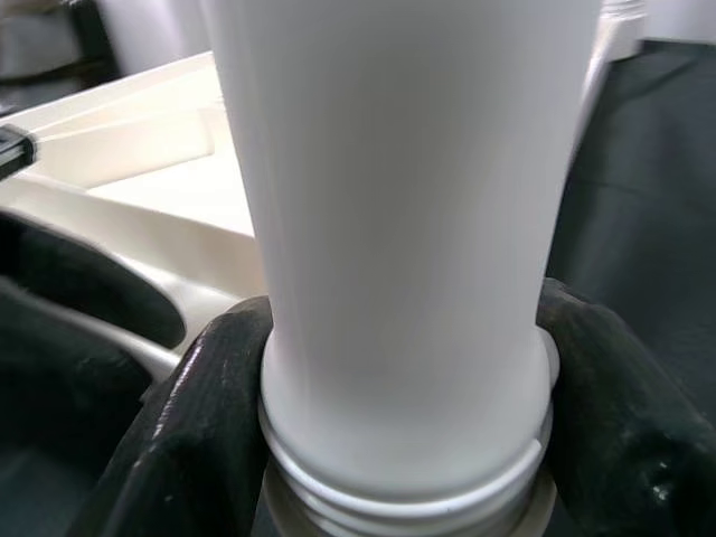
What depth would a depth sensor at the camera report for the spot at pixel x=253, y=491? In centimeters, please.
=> Roughly 6.3 cm from the viewpoint.
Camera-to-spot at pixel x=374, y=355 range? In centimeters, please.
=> Estimated at 5.5 cm.
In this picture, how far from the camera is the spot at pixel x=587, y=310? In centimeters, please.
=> Its depth is about 6.8 cm.
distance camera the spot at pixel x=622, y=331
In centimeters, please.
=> Somewhere near 6.4 cm.
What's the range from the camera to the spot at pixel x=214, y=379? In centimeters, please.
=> Close to 6.0 cm.
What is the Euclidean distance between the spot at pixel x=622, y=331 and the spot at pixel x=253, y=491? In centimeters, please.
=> roughly 5.7 cm
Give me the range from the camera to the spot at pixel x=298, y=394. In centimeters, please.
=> 6.1 cm.
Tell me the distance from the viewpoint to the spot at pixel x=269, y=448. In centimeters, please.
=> The camera is 6.4 cm from the spot at pixel x=269, y=448.
